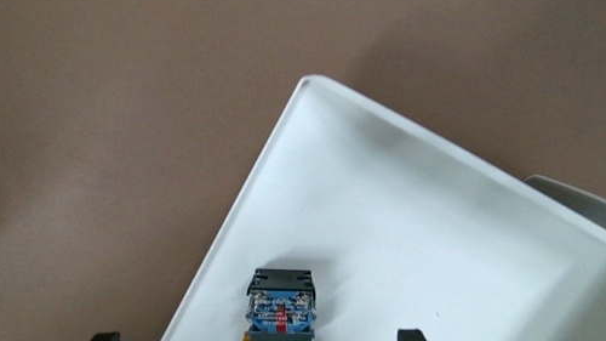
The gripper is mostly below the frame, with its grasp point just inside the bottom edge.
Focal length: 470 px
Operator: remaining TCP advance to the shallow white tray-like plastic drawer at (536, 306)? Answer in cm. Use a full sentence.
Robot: Counting only the direction the gripper points, the shallow white tray-like plastic drawer at (536, 306) is ahead of the jaw tips by 10 centimeters.
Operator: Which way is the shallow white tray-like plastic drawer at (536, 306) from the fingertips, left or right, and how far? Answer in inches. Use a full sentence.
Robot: Compared with the fingertips, the shallow white tray-like plastic drawer at (536, 306) sits off to the side by 6 inches to the right.
